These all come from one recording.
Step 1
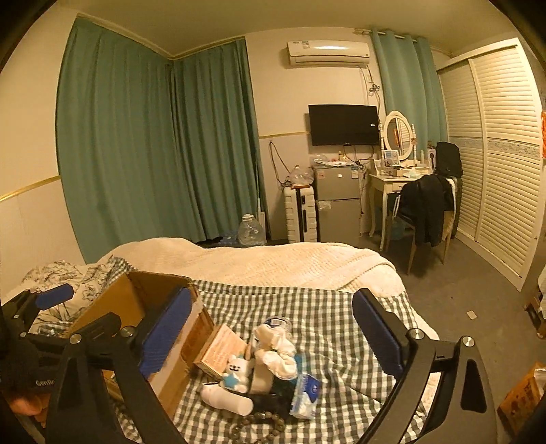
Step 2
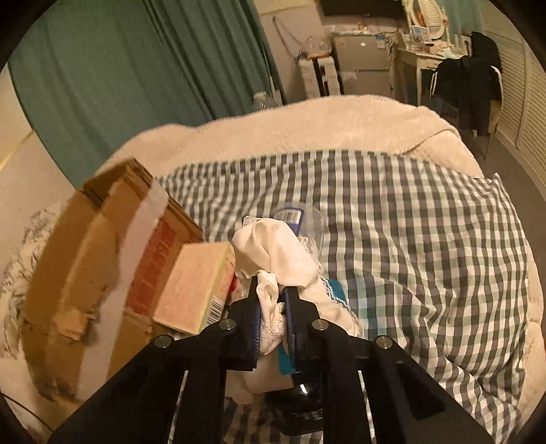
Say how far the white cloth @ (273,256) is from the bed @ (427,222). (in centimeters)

18 cm

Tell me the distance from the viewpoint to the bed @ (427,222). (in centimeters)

18 cm

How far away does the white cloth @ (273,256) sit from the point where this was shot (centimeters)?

11 cm

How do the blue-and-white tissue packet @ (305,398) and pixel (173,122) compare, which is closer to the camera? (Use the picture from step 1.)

The blue-and-white tissue packet @ (305,398)

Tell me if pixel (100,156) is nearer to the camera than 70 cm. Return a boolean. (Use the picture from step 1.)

False

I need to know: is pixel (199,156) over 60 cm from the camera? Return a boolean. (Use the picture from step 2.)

False

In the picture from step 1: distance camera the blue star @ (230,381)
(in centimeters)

27 cm

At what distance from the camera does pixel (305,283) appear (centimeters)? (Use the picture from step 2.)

11 cm

